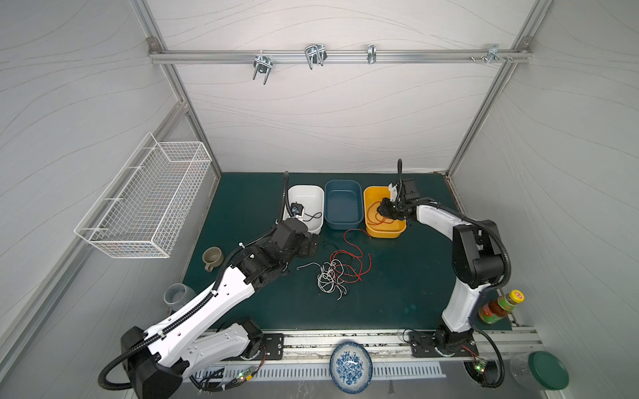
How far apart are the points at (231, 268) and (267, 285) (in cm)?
8.0
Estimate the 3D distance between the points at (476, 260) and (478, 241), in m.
0.06
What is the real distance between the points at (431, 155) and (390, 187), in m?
0.39
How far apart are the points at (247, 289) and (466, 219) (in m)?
0.50
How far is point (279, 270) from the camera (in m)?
0.52
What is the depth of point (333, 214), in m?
1.06
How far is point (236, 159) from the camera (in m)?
1.19
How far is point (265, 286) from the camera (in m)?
0.49
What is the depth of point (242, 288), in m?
0.47
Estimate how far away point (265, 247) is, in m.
0.55
